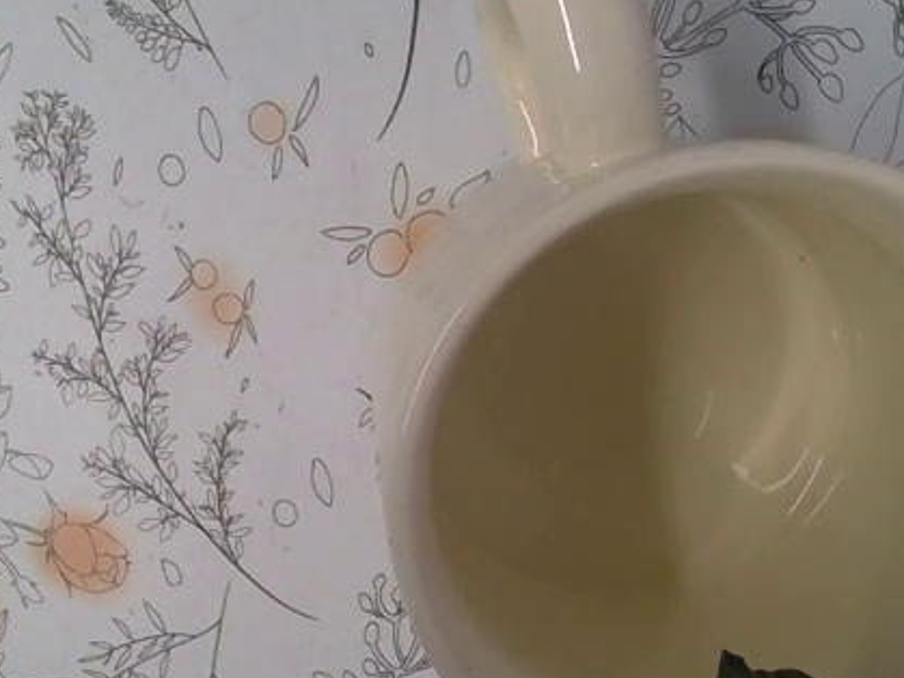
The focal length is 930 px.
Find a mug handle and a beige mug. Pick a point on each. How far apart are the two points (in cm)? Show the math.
Mug handle: at (562, 14), depth: about 12.0 cm
Beige mug: at (734, 400), depth: about 20.0 cm
Offset in the image plane: about 7.3 cm
Depth offset = 20.0 - 12.0 = 8.0 cm
Straight-line distance = sqrt(offset in the image plane^2 + depth offset^2) = sqrt(7.3^2 + 8.0^2) = 10.8 cm
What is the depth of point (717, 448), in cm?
20.2
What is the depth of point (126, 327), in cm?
20.4
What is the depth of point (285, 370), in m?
0.204
